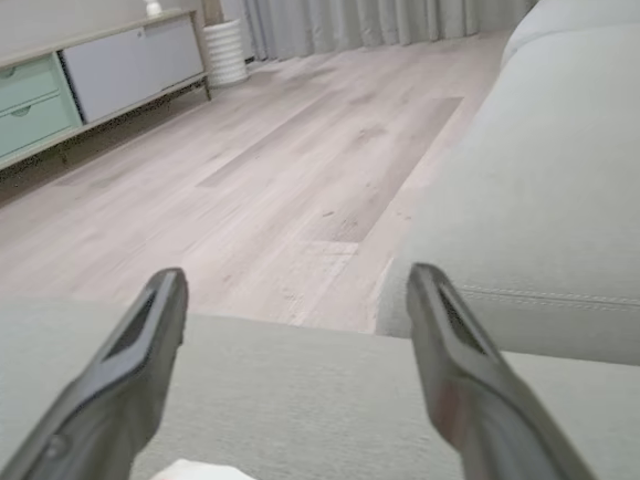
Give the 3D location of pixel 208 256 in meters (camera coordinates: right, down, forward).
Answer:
(-0.281, 0.040, 1.353)

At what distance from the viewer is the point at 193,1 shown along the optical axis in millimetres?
3265

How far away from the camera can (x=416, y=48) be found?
3.26 meters

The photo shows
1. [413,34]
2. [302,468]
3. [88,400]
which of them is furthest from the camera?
[413,34]

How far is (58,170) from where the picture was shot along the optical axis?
7.527 feet

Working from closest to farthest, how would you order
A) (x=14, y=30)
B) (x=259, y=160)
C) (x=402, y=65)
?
(x=259, y=160)
(x=14, y=30)
(x=402, y=65)

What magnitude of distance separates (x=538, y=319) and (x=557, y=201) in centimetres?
14.0

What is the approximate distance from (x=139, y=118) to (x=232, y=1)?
1151mm

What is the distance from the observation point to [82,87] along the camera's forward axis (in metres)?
2.21

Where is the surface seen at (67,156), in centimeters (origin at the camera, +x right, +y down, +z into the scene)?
(-117.4, -38.9, 246.7)

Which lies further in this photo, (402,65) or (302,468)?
(402,65)

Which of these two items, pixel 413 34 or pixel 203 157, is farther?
pixel 413 34

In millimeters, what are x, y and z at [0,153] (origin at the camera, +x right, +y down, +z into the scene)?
(-1179, -321, 1935)

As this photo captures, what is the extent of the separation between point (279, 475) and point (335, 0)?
3672 mm

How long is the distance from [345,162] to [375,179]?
0.700 ft

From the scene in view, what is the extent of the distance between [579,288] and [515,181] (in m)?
0.17

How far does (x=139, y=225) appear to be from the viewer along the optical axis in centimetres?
161.8

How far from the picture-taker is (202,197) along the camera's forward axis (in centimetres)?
172.9

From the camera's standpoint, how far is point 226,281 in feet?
4.02

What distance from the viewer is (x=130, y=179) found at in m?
2.00

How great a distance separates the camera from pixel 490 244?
0.52m

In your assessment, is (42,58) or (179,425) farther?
(42,58)

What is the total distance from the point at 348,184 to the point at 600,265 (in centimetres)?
116.5
